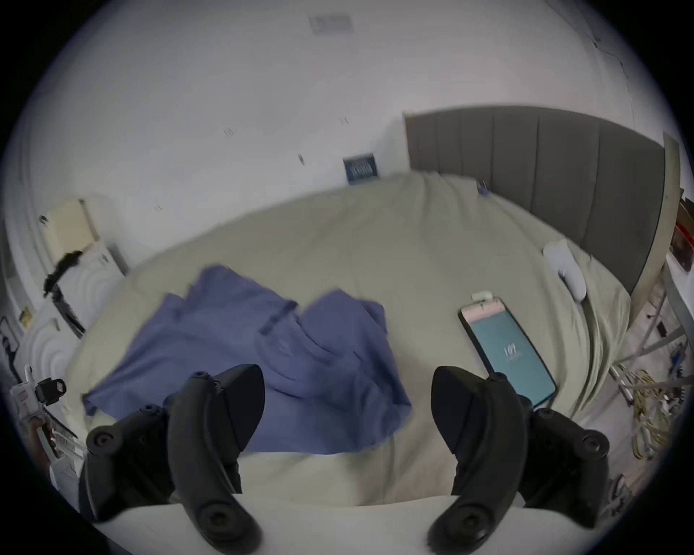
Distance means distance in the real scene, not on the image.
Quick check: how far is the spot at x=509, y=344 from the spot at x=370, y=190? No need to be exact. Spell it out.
seven hundred seventeen millimetres

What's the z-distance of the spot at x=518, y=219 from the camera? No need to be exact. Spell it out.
three hundred sixty-two millimetres

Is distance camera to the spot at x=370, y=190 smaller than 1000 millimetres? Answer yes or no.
yes

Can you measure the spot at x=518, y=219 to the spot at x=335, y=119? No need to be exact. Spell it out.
nine hundred eighty-nine millimetres

